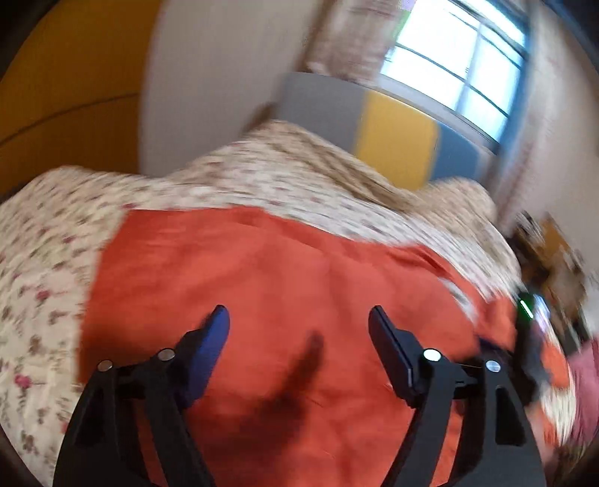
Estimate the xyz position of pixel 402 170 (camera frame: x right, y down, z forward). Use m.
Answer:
(0.467, -0.363, 0.929)

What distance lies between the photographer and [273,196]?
0.547 meters

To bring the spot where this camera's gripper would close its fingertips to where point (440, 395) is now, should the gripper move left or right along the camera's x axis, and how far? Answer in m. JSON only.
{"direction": "right", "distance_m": 0.044}

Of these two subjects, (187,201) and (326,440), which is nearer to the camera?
(326,440)

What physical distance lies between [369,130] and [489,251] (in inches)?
31.23

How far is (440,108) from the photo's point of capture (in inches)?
41.07

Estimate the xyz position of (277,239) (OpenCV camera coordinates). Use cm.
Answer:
(-2.1, -1.0, 22.8)

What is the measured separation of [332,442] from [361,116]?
104.7cm

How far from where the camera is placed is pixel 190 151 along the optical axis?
1.273 meters

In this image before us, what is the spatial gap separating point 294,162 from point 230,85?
0.694m

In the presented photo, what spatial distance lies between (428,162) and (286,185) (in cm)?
75.4

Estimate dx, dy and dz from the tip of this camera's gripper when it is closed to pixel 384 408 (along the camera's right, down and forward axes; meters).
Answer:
(0.068, 0.091, 0.014)

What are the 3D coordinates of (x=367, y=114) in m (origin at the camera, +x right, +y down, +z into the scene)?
(0.296, -0.588, 0.845)

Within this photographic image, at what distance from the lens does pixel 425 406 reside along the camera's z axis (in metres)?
0.048

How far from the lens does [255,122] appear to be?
3.779ft

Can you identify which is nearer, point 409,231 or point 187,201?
point 187,201

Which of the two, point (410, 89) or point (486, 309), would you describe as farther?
point (410, 89)

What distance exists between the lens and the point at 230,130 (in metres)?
1.185

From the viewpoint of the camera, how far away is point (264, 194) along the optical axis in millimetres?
530

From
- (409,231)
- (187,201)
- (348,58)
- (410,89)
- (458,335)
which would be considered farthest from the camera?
(410,89)

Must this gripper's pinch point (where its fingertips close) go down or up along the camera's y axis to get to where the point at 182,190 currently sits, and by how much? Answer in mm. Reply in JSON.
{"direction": "up", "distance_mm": 141}

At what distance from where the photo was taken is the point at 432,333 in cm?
18.1

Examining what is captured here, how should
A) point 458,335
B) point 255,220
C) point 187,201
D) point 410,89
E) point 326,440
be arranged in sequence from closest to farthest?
1. point 326,440
2. point 458,335
3. point 255,220
4. point 187,201
5. point 410,89

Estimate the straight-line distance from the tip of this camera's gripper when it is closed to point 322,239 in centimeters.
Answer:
15.5

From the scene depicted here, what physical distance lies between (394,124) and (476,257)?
0.657 metres

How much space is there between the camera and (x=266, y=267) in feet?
0.674

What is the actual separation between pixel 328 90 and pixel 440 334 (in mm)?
996
